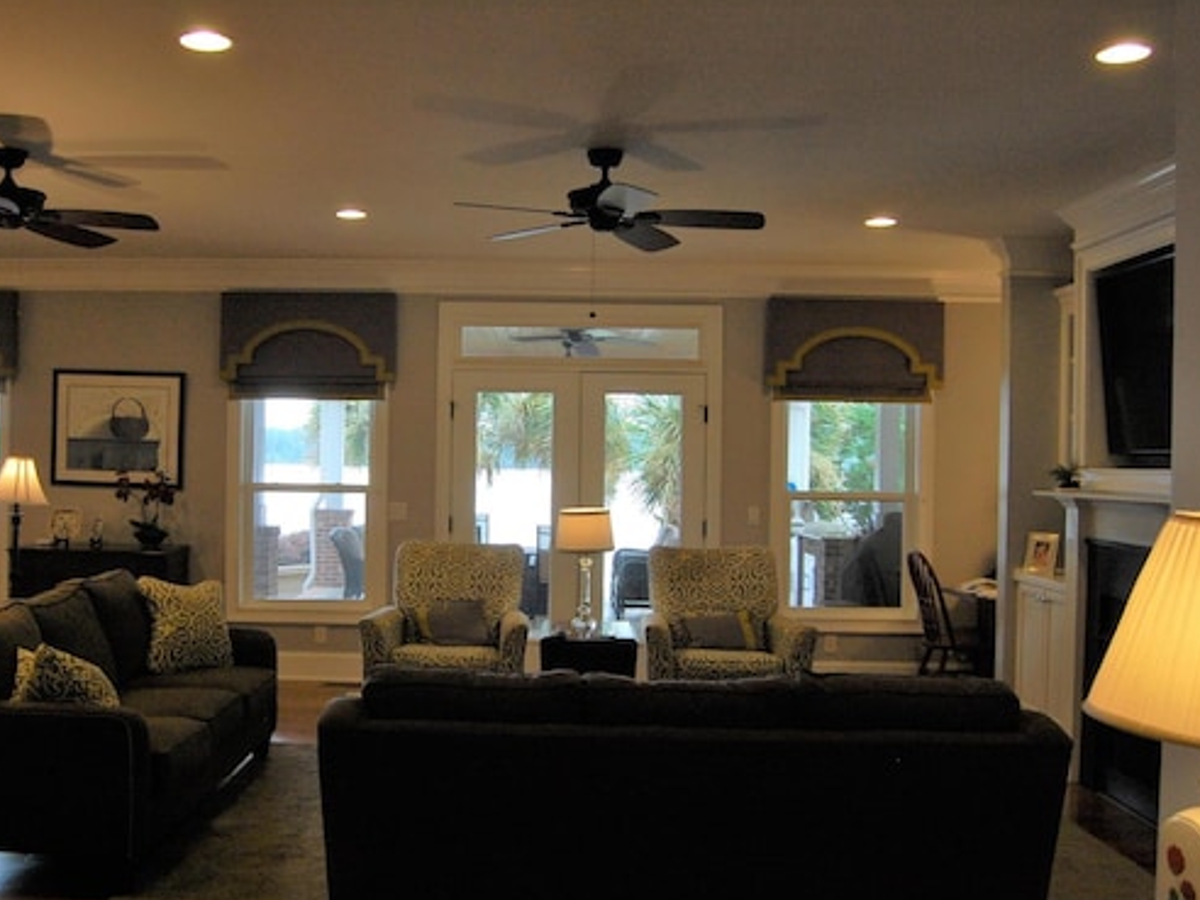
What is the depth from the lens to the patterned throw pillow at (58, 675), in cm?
377.1
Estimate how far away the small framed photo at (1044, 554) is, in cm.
572.7
